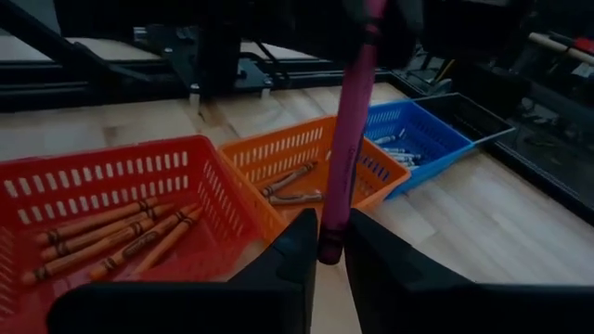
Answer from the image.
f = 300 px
<question>How far back from the lens is the blue basket at (418, 131)? Report lengths in mm.</question>
<answer>432 mm</answer>
<question>in gripper frame, up/down to the magenta crayon at (345, 139)? Report lengths in mm.</question>
<answer>33 mm up</answer>
<question>The orange basket at (306, 158) sideways from the fingers: how far? Report lengths in mm.</question>
<answer>4 mm left</answer>
<question>How far does the TCP still need to travel forward to reach the level of the orange basket at (306, 158)? Report lengths in mm.</question>
<answer>228 mm</answer>
